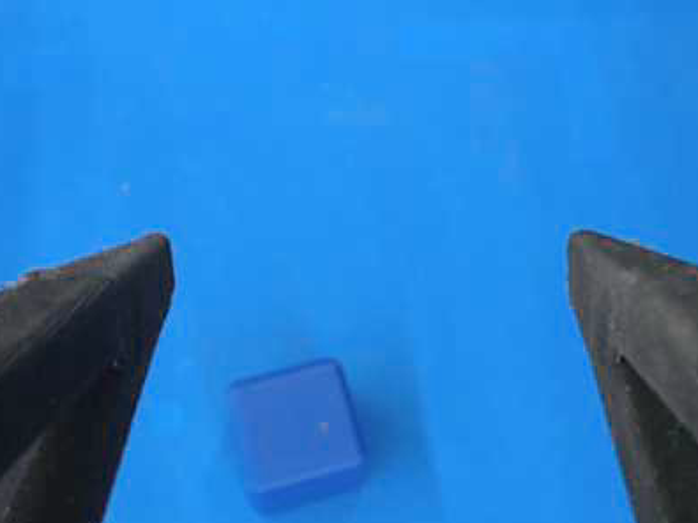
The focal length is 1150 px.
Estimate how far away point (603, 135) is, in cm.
48.6
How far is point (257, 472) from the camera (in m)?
0.37
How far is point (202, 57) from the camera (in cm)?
48.8
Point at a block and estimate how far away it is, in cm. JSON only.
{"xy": [294, 435], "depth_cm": 37.7}
